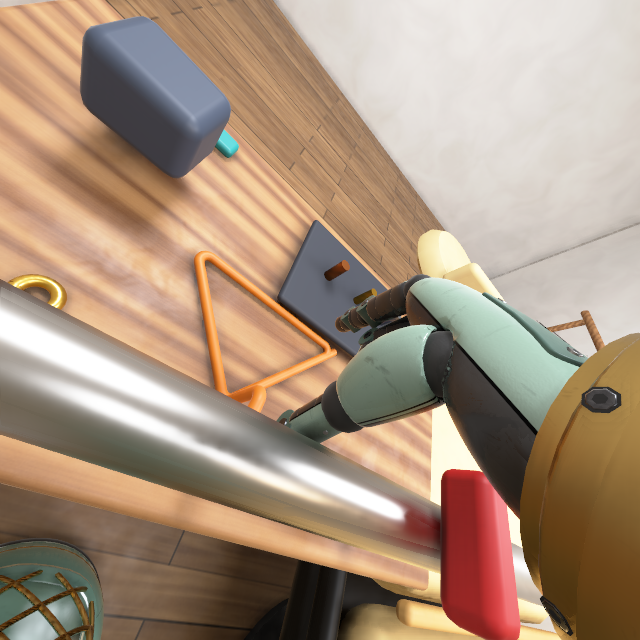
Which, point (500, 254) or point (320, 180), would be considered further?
point (500, 254)

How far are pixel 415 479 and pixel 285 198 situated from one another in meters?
0.618

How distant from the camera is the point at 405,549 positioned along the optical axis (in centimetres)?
10.3

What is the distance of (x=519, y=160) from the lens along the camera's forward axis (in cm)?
295.1

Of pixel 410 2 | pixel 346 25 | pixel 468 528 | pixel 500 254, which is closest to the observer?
pixel 468 528

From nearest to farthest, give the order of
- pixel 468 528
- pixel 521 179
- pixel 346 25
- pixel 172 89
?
pixel 468 528
pixel 172 89
pixel 346 25
pixel 521 179

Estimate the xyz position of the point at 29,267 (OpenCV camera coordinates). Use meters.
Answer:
(-0.282, -0.051, 0.270)

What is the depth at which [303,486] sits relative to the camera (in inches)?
3.15

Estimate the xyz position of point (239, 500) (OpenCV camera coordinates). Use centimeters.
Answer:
(-2.1, 4.8, 7.3)

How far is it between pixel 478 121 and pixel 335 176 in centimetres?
176.0

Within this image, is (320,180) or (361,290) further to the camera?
(320,180)

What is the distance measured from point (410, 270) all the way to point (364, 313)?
2690mm

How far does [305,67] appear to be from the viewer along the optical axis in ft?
8.255

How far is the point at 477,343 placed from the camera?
0.065 meters

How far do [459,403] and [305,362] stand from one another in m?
0.390

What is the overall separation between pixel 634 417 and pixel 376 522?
0.287 feet

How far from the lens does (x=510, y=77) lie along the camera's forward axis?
249.2cm

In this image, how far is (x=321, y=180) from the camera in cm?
211.2

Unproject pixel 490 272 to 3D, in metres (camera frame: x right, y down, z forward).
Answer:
(2.521, -0.702, 4.099)

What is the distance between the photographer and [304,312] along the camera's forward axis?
0.454 meters

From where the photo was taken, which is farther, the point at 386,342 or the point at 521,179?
the point at 521,179

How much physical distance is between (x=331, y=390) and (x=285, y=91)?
2.759 meters

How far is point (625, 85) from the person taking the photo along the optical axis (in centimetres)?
235.3
